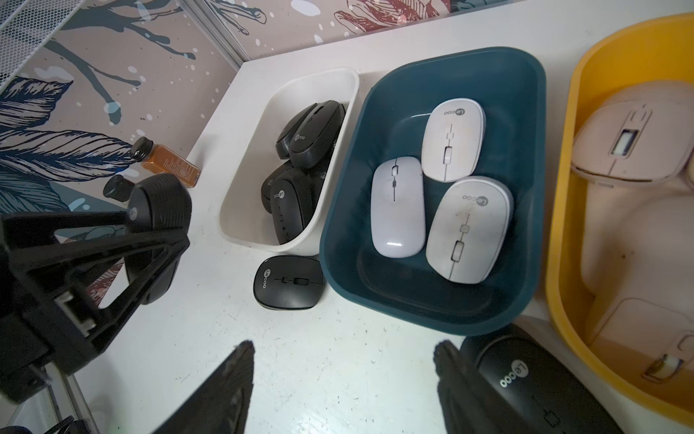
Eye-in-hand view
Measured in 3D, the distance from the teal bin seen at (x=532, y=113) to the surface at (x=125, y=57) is 71.7 centimeters.
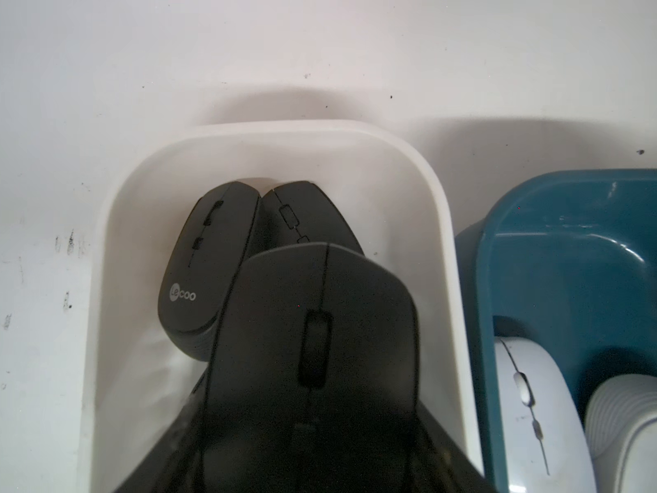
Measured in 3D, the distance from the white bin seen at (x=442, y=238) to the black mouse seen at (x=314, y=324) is 8.3 centimeters.
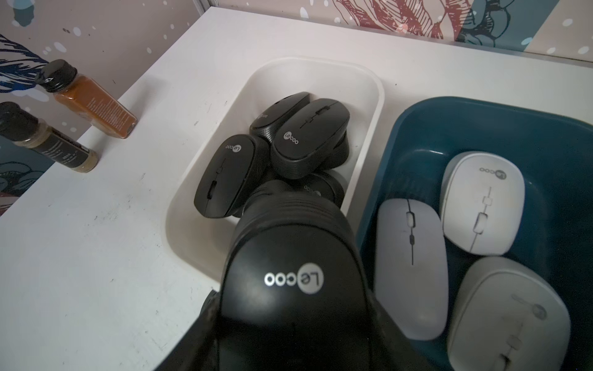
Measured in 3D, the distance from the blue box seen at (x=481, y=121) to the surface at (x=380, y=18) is 28.3 centimeters.
